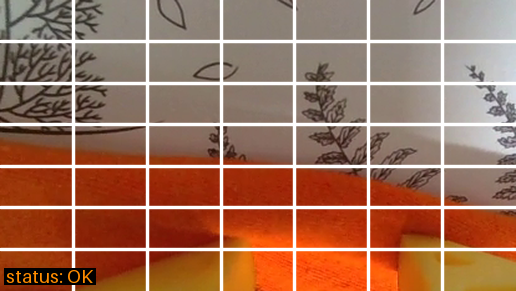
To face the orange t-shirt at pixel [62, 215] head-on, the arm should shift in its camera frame up.
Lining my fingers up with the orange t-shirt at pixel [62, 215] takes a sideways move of 4.3 centimetres to the left.
